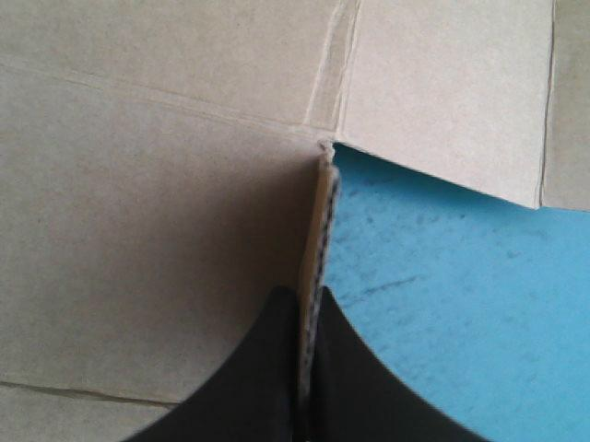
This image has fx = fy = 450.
how far between the bare teal-green cover seen at (x=442, y=294) and the surface at (x=54, y=84)
Give it in millimetres. A rough figure will do. Answer: 186
Find the depth of the surface at (x=314, y=314). Give it in millimetres. A rough figure will do. Answer: 100
Which is the far one, the surface at (x=54, y=84) or the bare teal-green cover seen at (x=442, y=294)? Answer: bare teal-green cover seen at (x=442, y=294)
If I'm looking through this camera, how far away is the surface at (x=64, y=262), in millimetres? A rough figure will do. Answer: 163
Which of the surface at (x=466, y=213) and the surface at (x=123, y=145) is at the greater distance from the camera? Answer: surface at (x=466, y=213)
How far is it from the surface at (x=123, y=145) over to the surface at (x=407, y=200), in millimetres? A rough figure will do. Answer: 127
Guess how far the surface at (x=554, y=255) is from the lens. Give it in millimetres. A rough figure will do. Answer: 237
The surface at (x=407, y=200) — depth, in millimetres? A rough figure will do. Answer: 215
